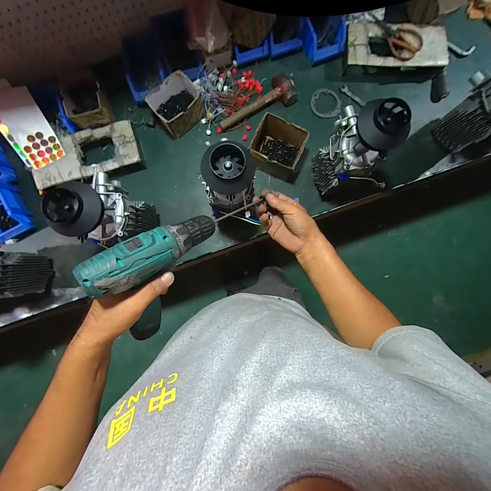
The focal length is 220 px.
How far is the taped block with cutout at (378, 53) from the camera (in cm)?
75.3
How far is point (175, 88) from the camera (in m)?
0.663
